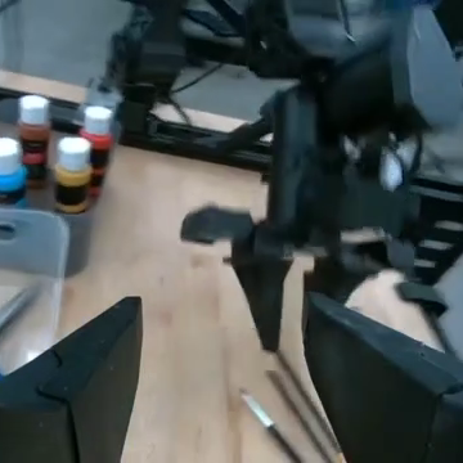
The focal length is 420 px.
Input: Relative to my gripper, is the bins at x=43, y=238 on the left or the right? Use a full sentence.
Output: In this image, the bins at x=43, y=238 sits on the gripper's left.
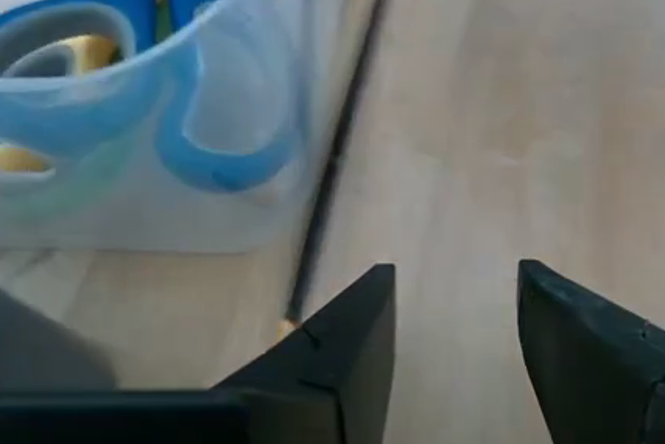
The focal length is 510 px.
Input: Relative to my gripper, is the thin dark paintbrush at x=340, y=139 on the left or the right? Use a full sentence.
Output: In this image, the thin dark paintbrush at x=340, y=139 sits on the gripper's left.
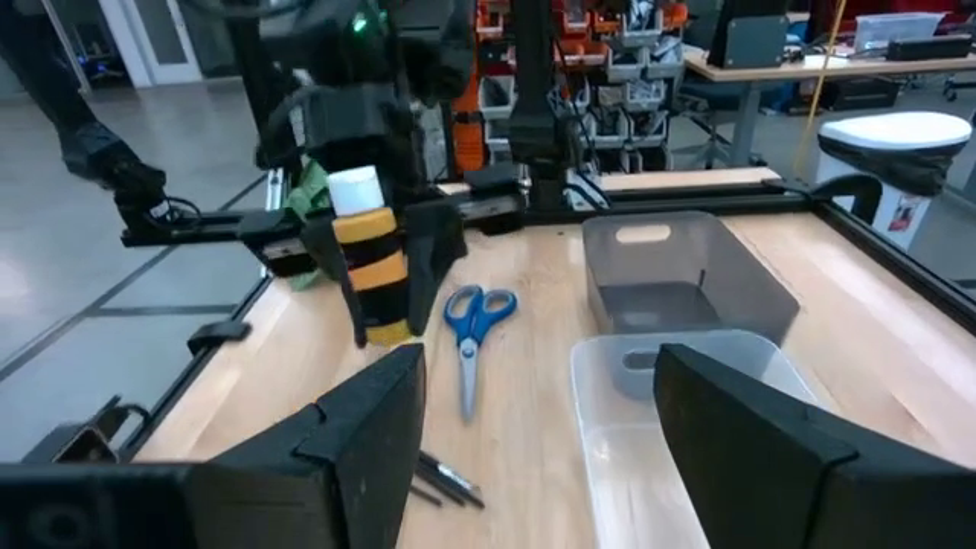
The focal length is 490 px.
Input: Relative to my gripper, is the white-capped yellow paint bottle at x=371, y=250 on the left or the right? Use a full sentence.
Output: In this image, the white-capped yellow paint bottle at x=371, y=250 sits on the gripper's left.
